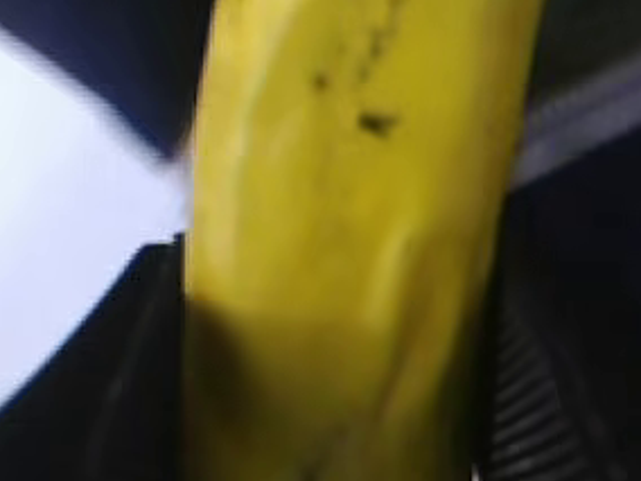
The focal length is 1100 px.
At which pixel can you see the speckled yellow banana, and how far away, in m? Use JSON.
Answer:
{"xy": [362, 143], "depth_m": 0.097}

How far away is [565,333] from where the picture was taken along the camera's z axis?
0.096 meters

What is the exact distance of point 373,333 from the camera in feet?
0.333

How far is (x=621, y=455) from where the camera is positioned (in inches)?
3.14

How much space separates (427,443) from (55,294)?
0.283m

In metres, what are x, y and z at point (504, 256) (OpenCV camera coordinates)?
(0.018, 0.002, 0.110)

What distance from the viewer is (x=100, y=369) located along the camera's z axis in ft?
0.301

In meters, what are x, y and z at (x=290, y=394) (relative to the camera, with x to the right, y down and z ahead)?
(-0.003, 0.014, 0.105)

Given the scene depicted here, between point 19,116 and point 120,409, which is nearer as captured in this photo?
point 120,409

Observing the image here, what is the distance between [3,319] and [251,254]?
29.7cm

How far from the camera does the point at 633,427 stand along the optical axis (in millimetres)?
83

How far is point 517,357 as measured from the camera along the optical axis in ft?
0.322

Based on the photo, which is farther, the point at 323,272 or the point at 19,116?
the point at 19,116

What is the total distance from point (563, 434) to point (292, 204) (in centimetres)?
3.0

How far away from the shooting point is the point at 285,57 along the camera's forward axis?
9.6cm

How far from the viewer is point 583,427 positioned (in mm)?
84
